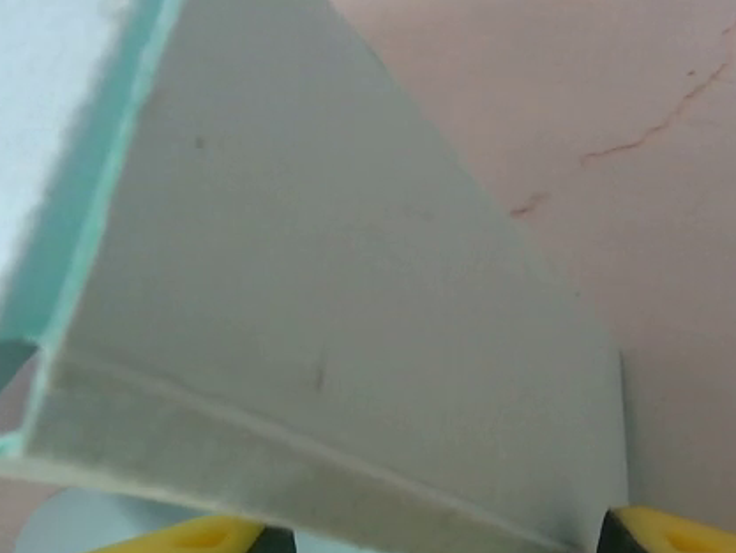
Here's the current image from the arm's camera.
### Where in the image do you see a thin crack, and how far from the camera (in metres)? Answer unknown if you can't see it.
(x=722, y=43), 0.131 meters

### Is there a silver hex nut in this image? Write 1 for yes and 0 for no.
0

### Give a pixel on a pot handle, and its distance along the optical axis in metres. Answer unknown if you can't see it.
unknown

